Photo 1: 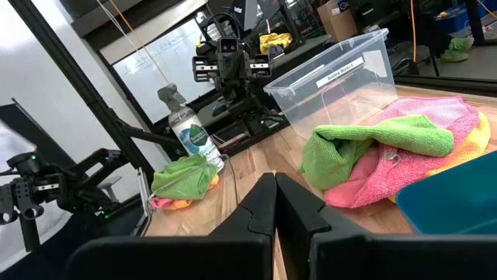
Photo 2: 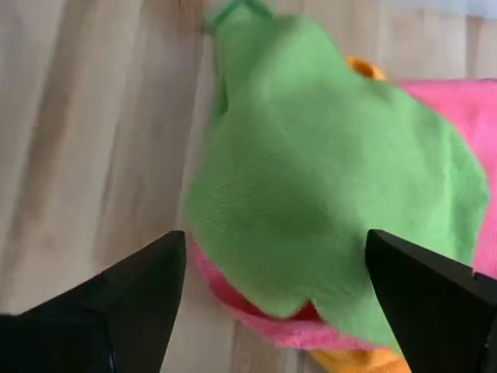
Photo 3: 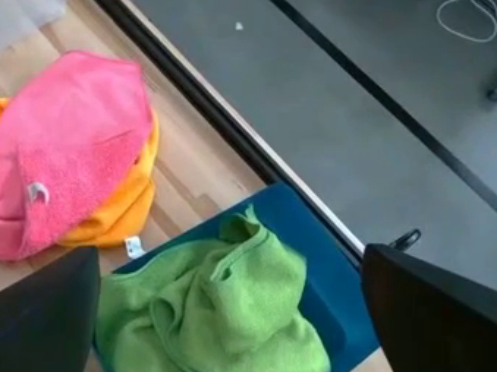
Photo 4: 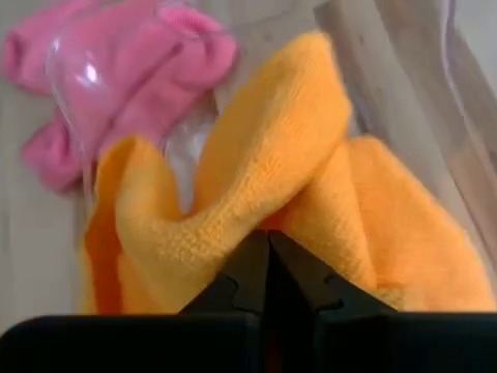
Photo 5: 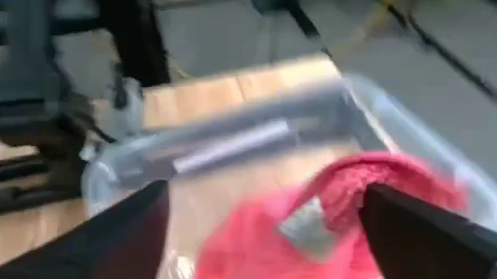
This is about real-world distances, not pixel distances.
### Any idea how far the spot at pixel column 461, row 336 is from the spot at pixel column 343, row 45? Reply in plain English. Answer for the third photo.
Looks like 2167 millimetres.

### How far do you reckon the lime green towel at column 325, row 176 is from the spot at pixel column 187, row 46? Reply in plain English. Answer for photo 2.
My estimate is 156 millimetres.

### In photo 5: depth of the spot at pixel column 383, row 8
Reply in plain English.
The spot at pixel column 383, row 8 sits about 2587 millimetres away.

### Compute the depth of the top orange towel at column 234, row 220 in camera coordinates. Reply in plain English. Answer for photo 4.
Close to 98 millimetres.

